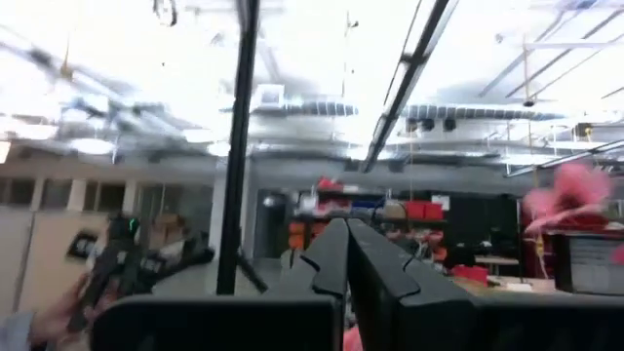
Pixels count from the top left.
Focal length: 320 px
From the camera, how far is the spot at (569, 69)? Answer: Maybe 356.5cm.
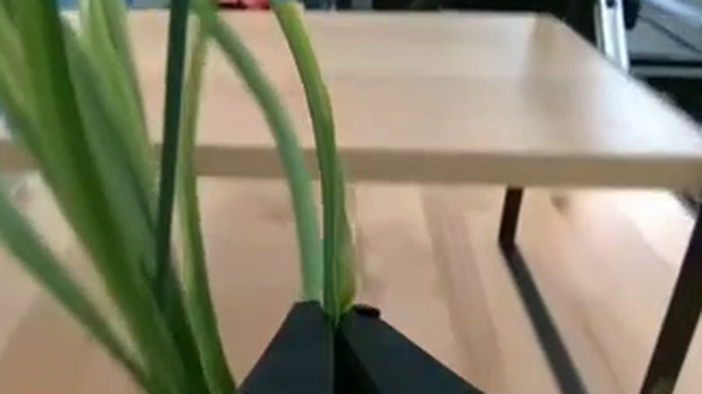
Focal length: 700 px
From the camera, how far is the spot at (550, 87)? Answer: Maybe 28.9cm.
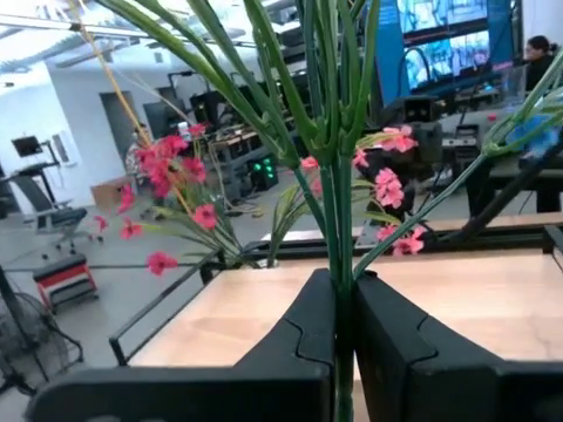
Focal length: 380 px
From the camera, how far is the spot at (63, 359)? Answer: Maybe 204.9cm.
